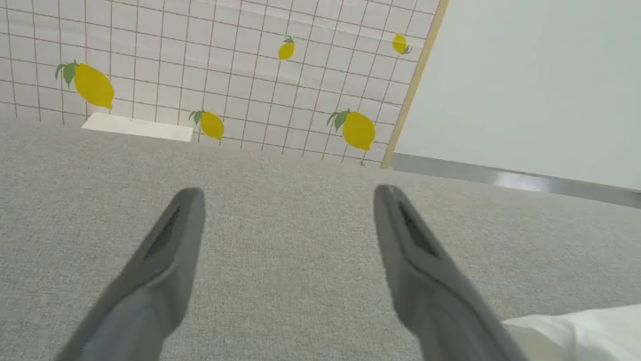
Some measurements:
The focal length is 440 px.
In this image, the depth of point x=299, y=245 is roughly 0.35 m.
In this image, the depth of point x=514, y=109 is roughly 1.26 m.
In this image, the depth of point x=443, y=266 is roughly 0.09 m.
